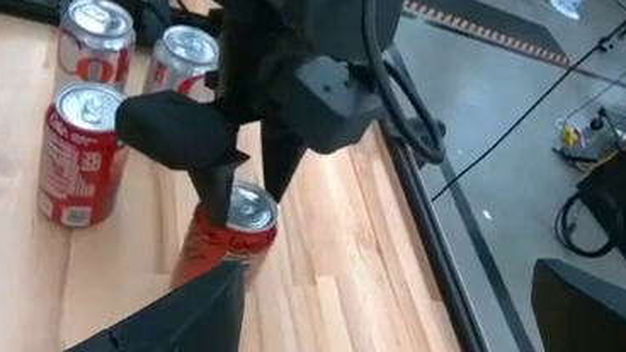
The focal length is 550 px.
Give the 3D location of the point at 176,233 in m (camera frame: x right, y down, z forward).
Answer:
(-0.130, 0.056, 0.536)

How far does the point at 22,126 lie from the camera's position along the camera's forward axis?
1.802 feet

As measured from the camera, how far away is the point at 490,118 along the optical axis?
9.195 ft

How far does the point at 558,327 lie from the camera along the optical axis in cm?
9.3

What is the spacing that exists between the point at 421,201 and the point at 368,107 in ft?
1.315

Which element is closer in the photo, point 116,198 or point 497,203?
point 116,198

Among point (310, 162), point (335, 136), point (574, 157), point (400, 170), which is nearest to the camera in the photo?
point (335, 136)

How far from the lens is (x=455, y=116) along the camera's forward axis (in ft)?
8.755

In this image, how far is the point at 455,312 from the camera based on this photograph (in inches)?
23.61

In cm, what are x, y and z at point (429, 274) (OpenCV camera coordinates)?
(13.7, 11.6, 63.7)

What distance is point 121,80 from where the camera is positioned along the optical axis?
0.543 metres

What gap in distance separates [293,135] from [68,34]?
9.41 inches

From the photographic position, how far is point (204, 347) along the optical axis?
85mm

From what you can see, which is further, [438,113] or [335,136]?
[438,113]

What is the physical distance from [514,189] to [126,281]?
7.336 ft

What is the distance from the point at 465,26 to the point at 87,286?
131.27 inches

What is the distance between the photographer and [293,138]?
1.353 feet
